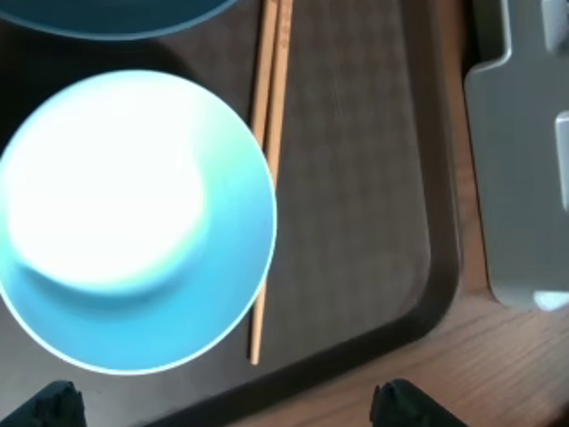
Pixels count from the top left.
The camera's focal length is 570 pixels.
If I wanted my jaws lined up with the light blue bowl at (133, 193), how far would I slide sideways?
Left 42 mm.
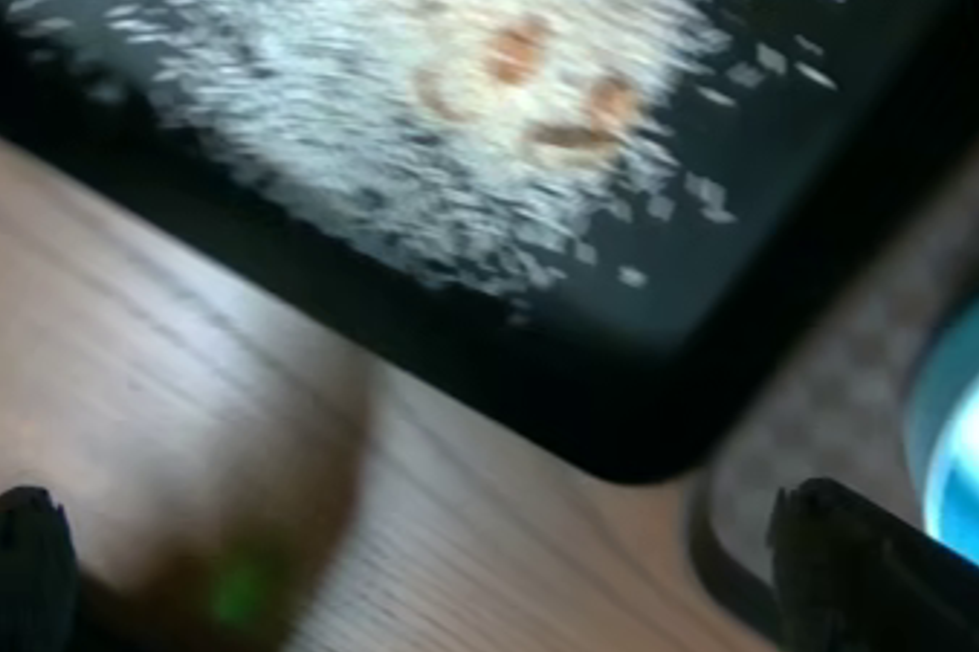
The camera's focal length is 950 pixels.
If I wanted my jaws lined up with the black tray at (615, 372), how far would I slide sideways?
Right 65 mm.
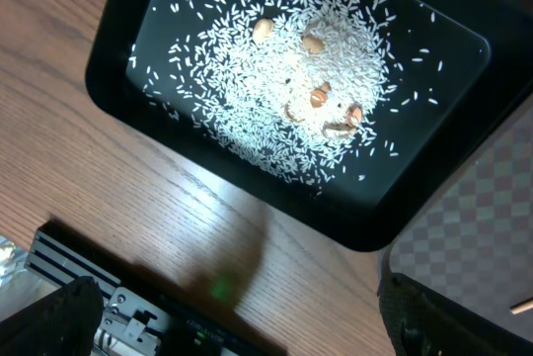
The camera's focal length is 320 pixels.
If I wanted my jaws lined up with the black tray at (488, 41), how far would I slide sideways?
Right 175 mm.
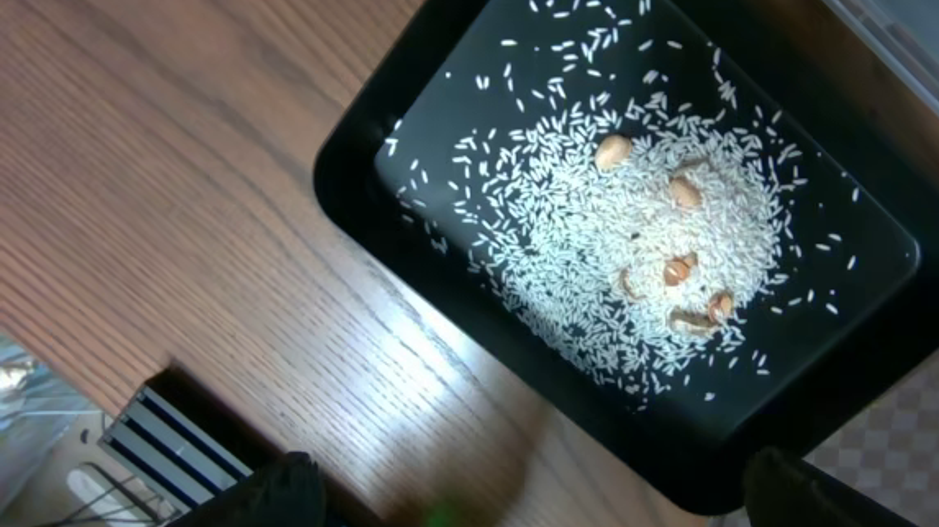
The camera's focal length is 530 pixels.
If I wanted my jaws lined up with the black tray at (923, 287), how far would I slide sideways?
Right 195 mm.
